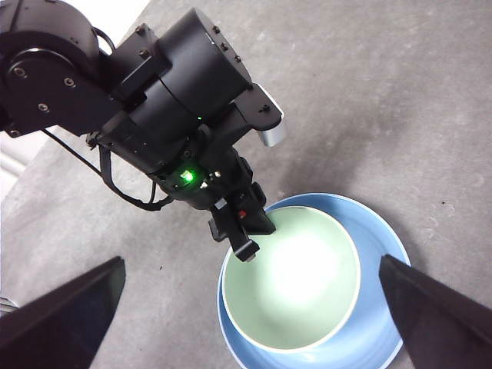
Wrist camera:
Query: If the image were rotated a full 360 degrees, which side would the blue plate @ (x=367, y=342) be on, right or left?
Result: Right.
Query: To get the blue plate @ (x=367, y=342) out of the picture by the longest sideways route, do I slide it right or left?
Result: Left.
